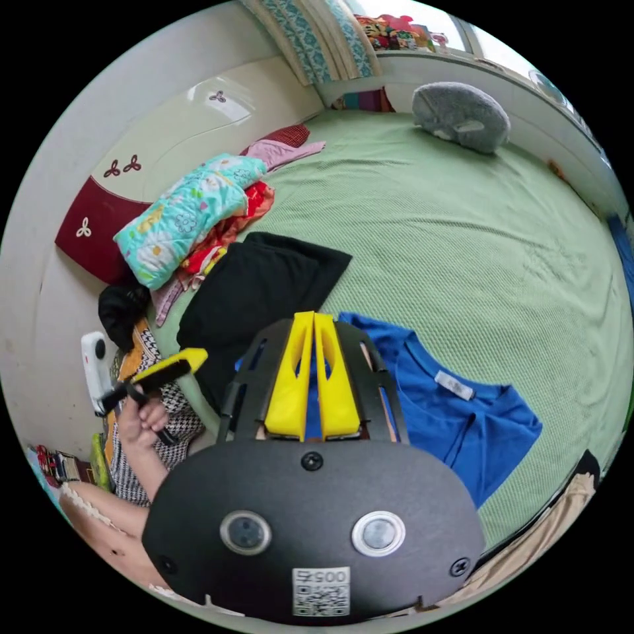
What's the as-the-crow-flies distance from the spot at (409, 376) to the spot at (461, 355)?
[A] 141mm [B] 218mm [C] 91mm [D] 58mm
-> [C]
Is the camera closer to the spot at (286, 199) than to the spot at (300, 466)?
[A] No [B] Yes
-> [A]
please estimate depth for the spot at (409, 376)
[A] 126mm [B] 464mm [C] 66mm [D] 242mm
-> [D]
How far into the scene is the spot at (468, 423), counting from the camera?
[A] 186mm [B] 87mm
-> [A]
